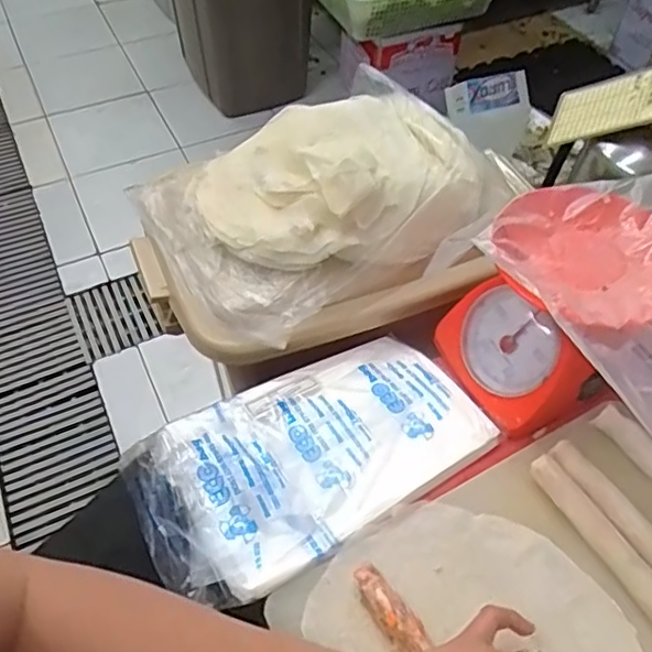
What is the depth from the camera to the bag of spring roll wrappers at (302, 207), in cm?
72.8
